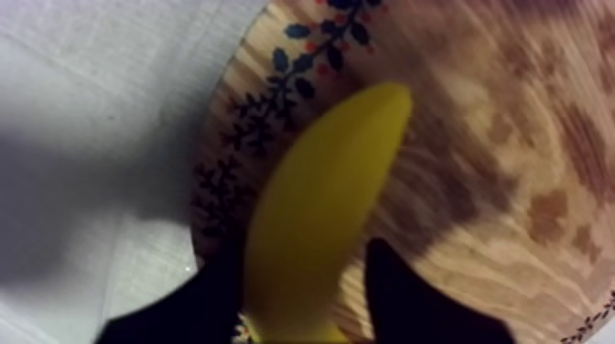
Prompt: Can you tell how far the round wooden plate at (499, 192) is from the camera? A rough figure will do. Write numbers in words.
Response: one hundred thirty-nine millimetres

